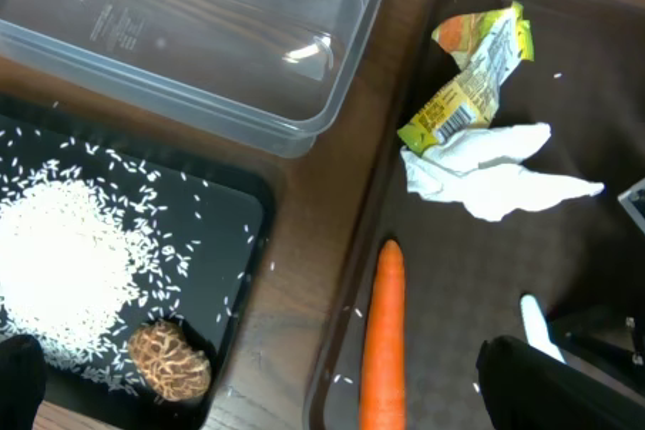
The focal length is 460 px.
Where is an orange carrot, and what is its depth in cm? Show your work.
Position in the image: (383, 419)
Edge pixels: (365, 346), (403, 346)
Apparent size = 403 - 365 = 38 px
Physical size: about 2.6 cm
Depth = focal length * physical size / apparent size = 460 * 2.6 / 38 = 31.5 cm
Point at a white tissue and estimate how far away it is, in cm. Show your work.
Position in the image: (469, 172)
Edge pixels: (490, 129), (511, 209)
Apparent size = sqrt((511 - 490)^2 + (209 - 129)^2) = 83 px
Physical size: about 5.9 cm
Depth = focal length * physical size / apparent size = 460 * 5.9 / 83 = 32.7 cm
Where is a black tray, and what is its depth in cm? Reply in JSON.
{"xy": [165, 423], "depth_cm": 32.0}
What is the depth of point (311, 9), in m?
0.362
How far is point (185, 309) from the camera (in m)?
0.342
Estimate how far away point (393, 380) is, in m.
0.307
